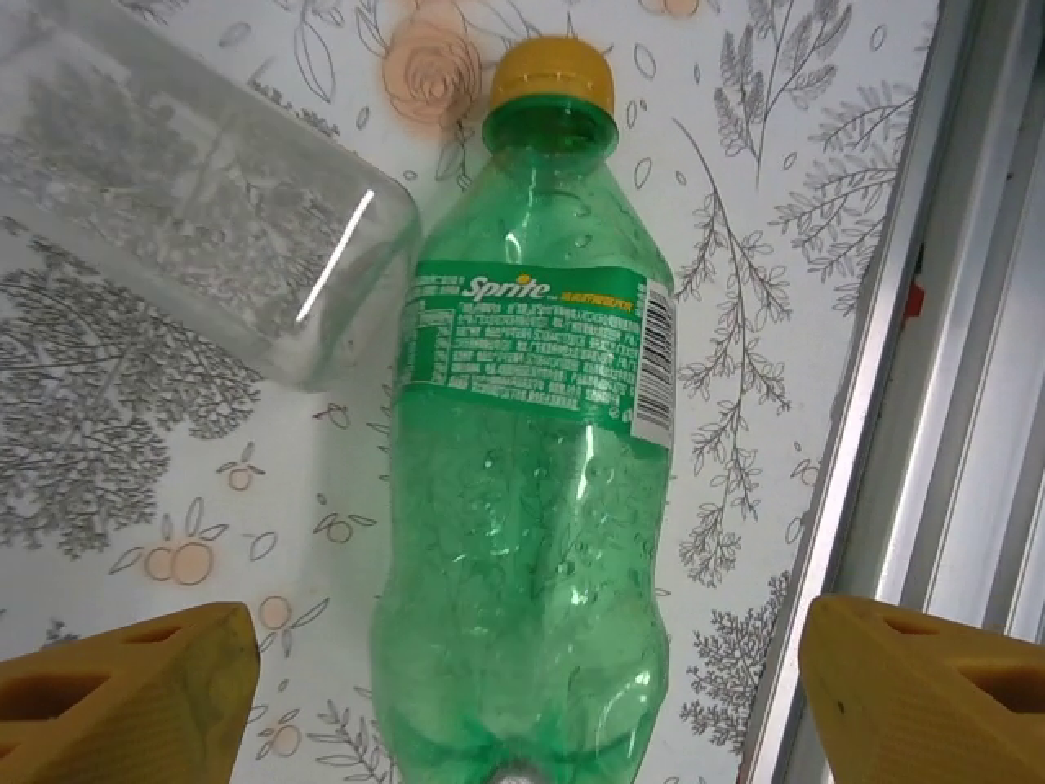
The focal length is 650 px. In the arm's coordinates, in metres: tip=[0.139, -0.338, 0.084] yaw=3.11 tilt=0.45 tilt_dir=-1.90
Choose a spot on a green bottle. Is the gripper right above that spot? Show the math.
Green bottle: pixel (520, 649)
Spot straight below the gripper: (510, 583)
Error right in the picture ~ 0.001 m
Error up in the picture ~ -0.012 m
Picture right, in the arm's axes = (cos(yaw), sin(yaw)) = (cos(3.11), sin(3.11)) = (-1.000, 0.032)
Picture up, in the arm's axes = (-sin(yaw), cos(yaw)) = (-0.032, -1.000)
Move = error right * picture right + error up * picture up = 0.001 * (-1.000, 0.032) + (-0.012) * (-0.032, -1.000) = (-0.001, 0.012) m
Goal = tip + move = (0.139, -0.338) + (-0.001, 0.012) = (0.138, -0.326) m
Length of the move = sqrt((-0.001)**2 + 0.012**2) = 0.012 m
Lined up (within 0.02 m)? 0.012 < 0.02, so yes
